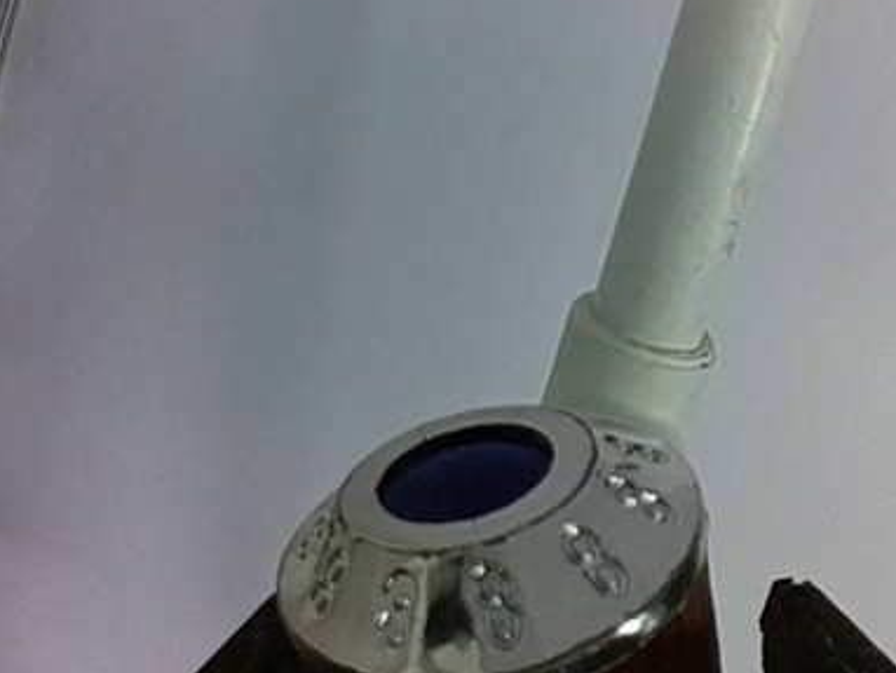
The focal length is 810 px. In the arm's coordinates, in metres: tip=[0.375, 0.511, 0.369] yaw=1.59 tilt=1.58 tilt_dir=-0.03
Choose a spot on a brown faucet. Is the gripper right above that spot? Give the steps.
Brown faucet: pixel (489, 542)
Where the gripper would land: left of the picture
Offset right in the picture ~ 0.030 m
Offset up in the picture ~ 0.011 m
Picture right, in the arm's axes = (cos(yaw), sin(yaw)) = (cos(1.59), sin(1.59)) = (-0.019, 1.000)
Picture up, in the arm's axes = (-sin(yaw), cos(yaw)) = (-1.000, -0.019)
Move = offset right * picture right + offset up * picture up = 0.030 * (-0.019, 1.000) + 0.011 * (-1.000, -0.019) = (-0.012, 0.030) m
New position = tip + move = (0.375, 0.511) + (-0.012, 0.030) = (0.363, 0.541) m
Length of the move = sqrt((-0.012)**2 + 0.030**2) = 0.032 m
Lined up (within 0.02 m)? 0.032 >= 0.02, so no
